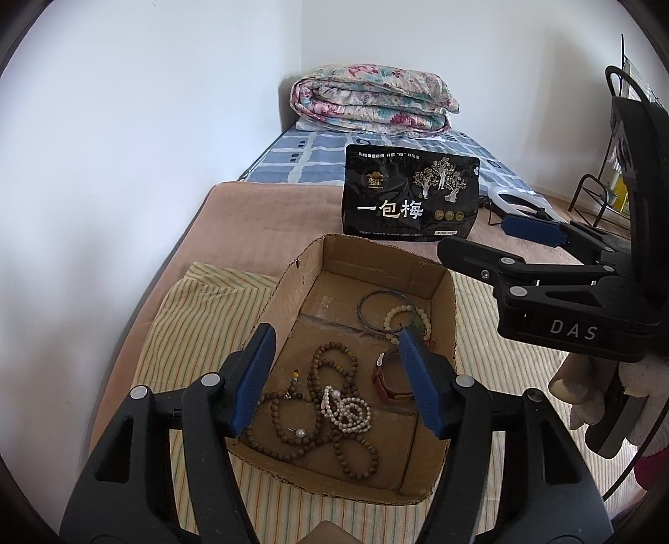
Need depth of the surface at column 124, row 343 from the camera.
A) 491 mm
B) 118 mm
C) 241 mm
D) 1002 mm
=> C
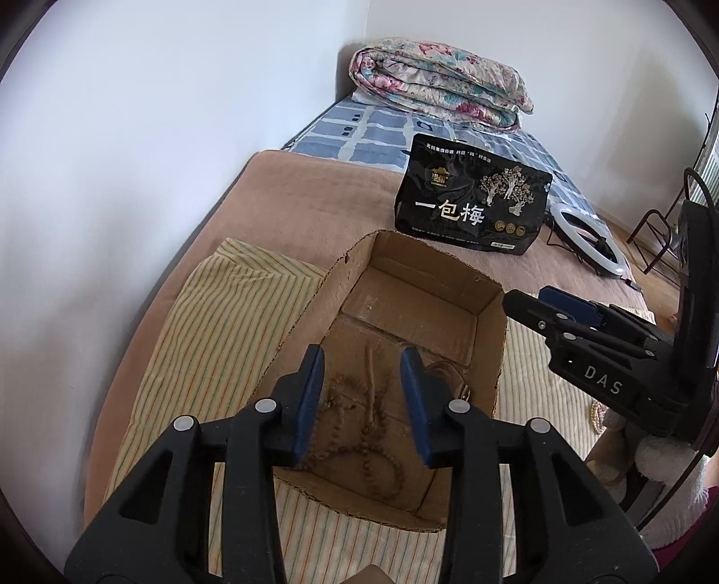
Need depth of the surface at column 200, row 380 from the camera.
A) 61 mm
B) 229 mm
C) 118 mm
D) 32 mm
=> B
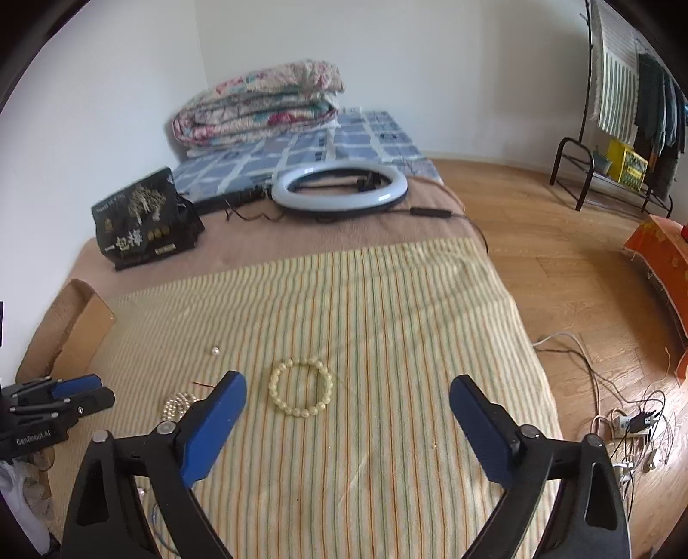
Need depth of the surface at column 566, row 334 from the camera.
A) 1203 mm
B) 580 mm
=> B
